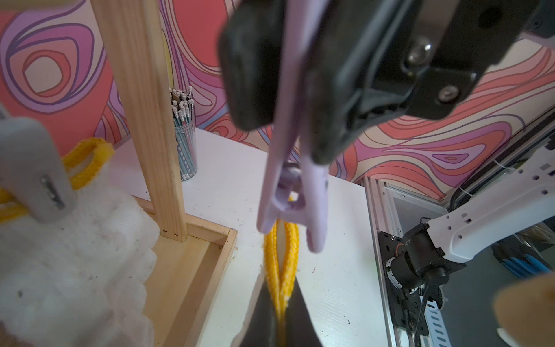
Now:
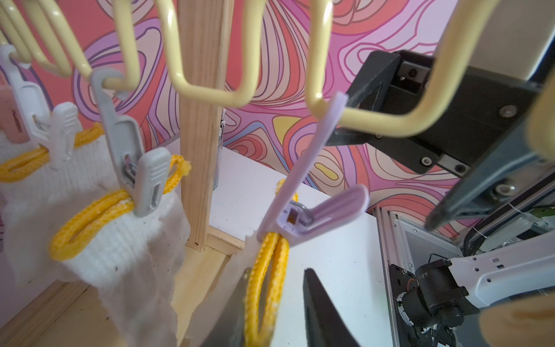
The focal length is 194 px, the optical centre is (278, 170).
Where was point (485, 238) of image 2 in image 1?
[470, 196]
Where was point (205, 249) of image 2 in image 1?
[187, 239]
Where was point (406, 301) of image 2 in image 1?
[395, 265]
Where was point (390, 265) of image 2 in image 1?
[379, 233]
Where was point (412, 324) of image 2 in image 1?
[400, 286]
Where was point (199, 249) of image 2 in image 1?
[180, 239]
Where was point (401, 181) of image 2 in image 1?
[388, 148]
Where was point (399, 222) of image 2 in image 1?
[387, 189]
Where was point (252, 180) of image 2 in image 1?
[234, 162]
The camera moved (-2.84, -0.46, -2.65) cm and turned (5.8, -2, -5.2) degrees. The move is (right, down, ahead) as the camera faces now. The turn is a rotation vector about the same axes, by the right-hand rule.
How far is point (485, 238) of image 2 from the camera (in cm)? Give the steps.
In image 1: (470, 196)
Lens distortion: small
Without the rotation = (470, 196) rotated by (-5.8, 2, 5.2) degrees = (485, 237)
Shift in y = 237 - 238 = -1 px, too small to triangulate
Estimated depth ≈ 58.2 cm
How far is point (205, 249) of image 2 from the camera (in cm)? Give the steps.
In image 1: (187, 239)
Lens distortion: small
Without the rotation = (187, 239) rotated by (-5.8, 2, 5.2) degrees = (185, 252)
Shift in x = 185 - 205 = -20 px
Pixels from centre = 185 - 278 = -93 px
Depth = (focal length × move right - pixels from centre × move ahead) / shift = (194 × (-2.84) - (-93) × (-2.65)) / (-20) = (-550.96 - 246.45) / (-20) = -797.41 / (-20) = 39.9 cm
